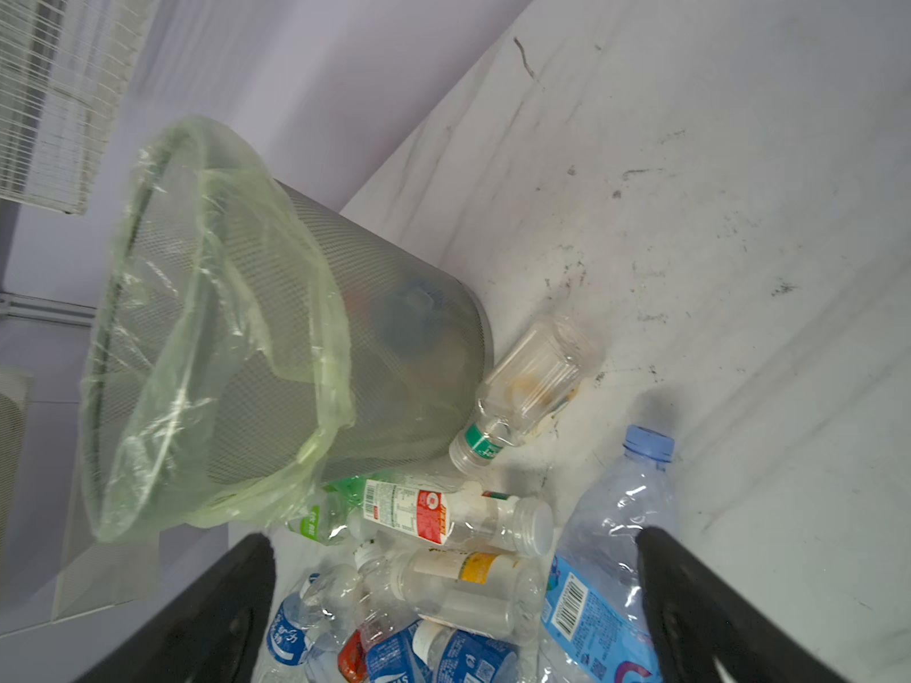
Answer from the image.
Q: Lateral shift needed to align the end effector with the light-blue label at [602, 641]? No need to be exact.
A: right by 104 mm
Q: Compute the distance along the gripper's forward axis from the finger tips to the blue cap. No need to be exact.
A: 143 mm
Q: How much farther forward along the tool axis is the light-blue label at [602, 641] than the fingertips? No need to be exact.
A: 79 mm
Q: lateral offset of the blue cap from the end effector's fingertips. No need to be exact.
A: right by 138 mm
